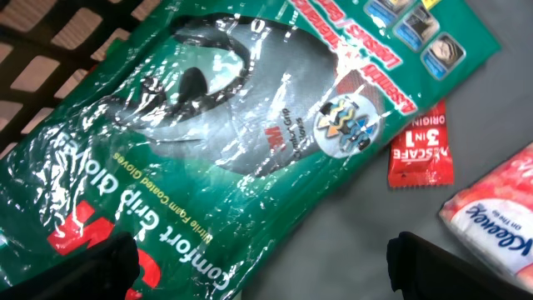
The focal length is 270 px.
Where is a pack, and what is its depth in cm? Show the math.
Location: (252, 95)
Opposite edges: (130, 35), (301, 218)
Span in pixels = sqrt((301 - 130)^2 + (218 - 35)^2) = 250 px
Physical span: about 12.9 cm
Depth = focal length * physical span / span in pixels = 270 * 12.9 / 250 = 13.9 cm
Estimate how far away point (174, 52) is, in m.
0.14
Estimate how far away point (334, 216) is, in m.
0.17
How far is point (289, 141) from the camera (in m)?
0.13
